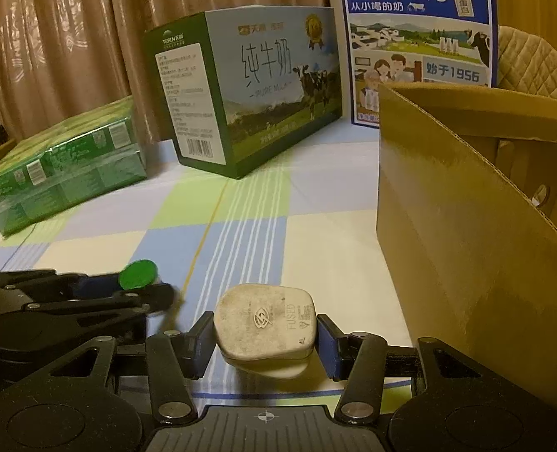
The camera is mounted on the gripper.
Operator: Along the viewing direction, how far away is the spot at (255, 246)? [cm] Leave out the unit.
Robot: 26.7
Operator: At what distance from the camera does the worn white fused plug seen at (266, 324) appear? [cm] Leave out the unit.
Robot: 12.8
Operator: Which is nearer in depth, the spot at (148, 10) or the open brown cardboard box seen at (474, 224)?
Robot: open brown cardboard box seen at (474, 224)
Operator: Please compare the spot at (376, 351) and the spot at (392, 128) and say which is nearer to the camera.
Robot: spot at (376, 351)
